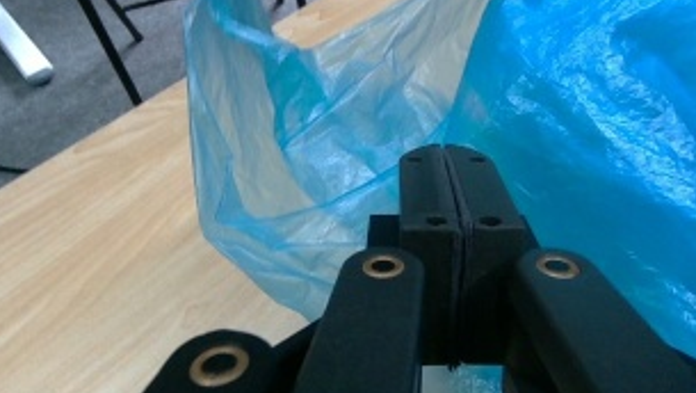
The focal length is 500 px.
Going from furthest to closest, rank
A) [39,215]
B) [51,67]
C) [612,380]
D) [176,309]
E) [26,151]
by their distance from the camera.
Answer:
[51,67] → [26,151] → [39,215] → [176,309] → [612,380]

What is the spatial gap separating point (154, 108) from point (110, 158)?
0.057 m

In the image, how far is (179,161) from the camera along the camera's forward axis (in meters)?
0.402

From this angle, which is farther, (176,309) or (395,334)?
(176,309)

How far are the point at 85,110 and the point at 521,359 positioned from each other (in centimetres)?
145.0

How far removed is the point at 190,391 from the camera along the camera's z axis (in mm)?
56

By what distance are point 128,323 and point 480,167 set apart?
11.72 inches

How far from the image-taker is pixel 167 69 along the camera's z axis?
1.384 metres

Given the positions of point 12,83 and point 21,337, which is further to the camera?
point 12,83

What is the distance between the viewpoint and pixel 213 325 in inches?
12.79

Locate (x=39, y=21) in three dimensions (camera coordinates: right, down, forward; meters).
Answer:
(-0.927, -0.530, 1.558)

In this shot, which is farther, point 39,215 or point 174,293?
point 39,215

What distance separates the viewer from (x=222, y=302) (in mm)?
333

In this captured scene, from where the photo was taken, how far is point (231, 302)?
0.332 meters

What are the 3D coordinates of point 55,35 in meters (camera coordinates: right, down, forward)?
(-0.855, -0.475, 1.514)

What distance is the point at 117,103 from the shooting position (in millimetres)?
1326

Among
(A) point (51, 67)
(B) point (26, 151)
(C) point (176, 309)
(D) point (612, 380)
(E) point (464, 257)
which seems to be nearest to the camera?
(D) point (612, 380)

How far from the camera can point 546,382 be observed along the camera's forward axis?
0.067 meters

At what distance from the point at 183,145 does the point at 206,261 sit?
4.35 inches

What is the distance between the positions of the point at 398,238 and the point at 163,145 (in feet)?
1.199

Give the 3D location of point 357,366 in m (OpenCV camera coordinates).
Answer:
(0.001, 0.019, 0.055)

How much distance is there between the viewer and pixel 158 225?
37.1 centimetres

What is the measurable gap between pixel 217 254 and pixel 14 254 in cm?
14.3
